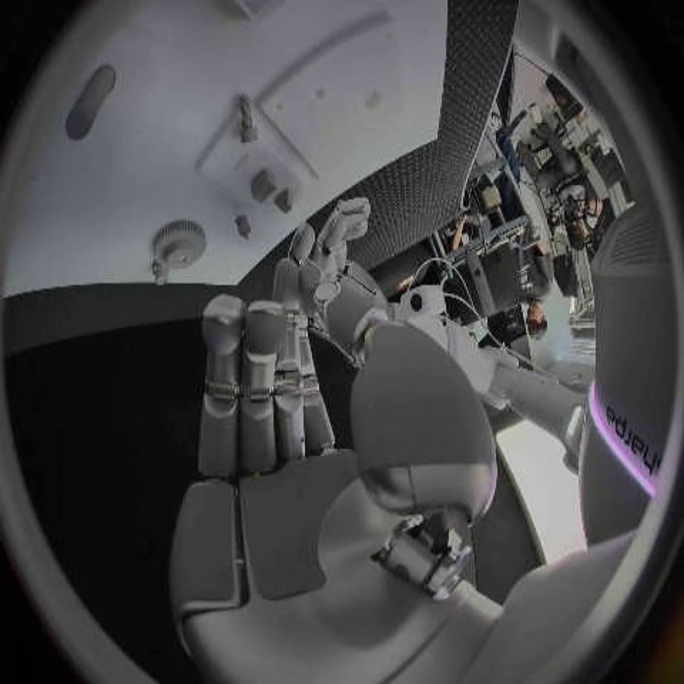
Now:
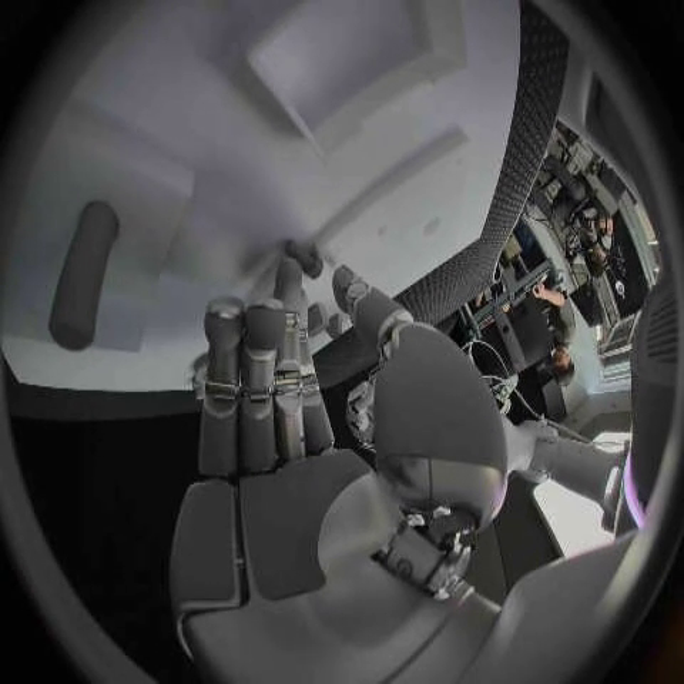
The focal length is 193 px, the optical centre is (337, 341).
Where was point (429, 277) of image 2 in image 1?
[386, 174]
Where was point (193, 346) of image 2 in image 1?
[152, 217]
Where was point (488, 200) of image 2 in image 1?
[437, 92]
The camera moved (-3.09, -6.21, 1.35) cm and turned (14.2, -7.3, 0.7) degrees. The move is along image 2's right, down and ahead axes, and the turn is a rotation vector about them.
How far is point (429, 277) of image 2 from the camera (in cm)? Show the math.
In image 1: (386, 174)
Lens distortion: too large to triangulate
Depth by eye: about 25.9 cm
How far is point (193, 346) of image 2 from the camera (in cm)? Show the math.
In image 1: (152, 217)
Lens distortion: too large to triangulate
Depth by eye: about 14.2 cm
